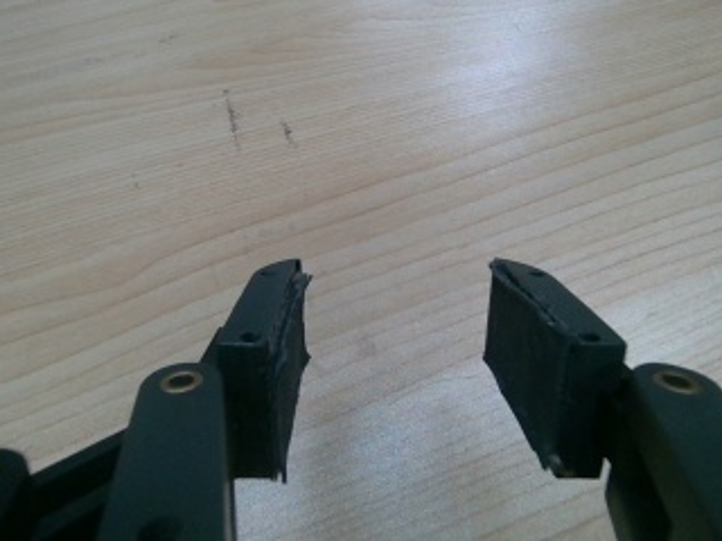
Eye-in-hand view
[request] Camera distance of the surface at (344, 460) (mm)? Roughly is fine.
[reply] 130
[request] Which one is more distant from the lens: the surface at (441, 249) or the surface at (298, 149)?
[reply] surface at (298, 149)
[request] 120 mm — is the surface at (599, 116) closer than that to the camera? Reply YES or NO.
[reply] NO
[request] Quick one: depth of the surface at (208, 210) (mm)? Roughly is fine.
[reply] 181
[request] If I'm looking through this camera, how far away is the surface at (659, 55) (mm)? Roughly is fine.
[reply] 216
